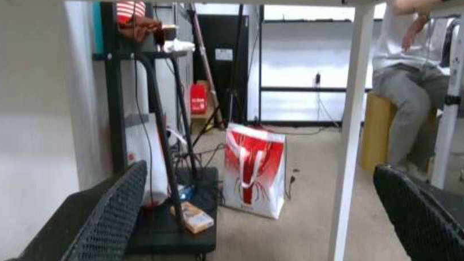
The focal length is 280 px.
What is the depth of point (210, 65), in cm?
275.0
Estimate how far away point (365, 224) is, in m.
1.317
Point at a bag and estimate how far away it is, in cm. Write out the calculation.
Position in the image: (254, 177)
Edge pixels: (224, 169), (285, 172)
Size in pixels = √((285 − 224)² + (172 − 169)²) = 61 px
Physical size ≈ 29.5 cm
Distance from the camera = focal length × physical size ÷ size in pixels = 280 × 29.5 ÷ 61 = 135.4 cm
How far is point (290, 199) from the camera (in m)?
1.535
